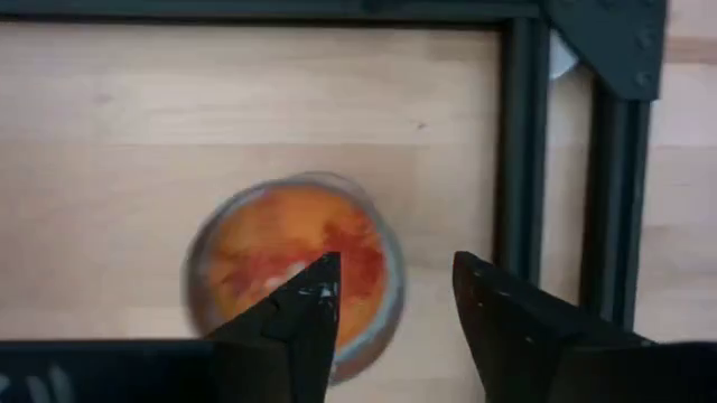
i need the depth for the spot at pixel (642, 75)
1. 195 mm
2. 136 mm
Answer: 1
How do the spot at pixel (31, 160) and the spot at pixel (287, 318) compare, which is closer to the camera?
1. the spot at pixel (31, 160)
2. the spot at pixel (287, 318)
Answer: 2
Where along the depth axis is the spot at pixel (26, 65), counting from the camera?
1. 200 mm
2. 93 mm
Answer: 1
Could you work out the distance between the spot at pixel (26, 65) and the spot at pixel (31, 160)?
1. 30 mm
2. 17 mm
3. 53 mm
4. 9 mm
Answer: 3
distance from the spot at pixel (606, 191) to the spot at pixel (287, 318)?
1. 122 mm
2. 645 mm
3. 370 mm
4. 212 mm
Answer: 4
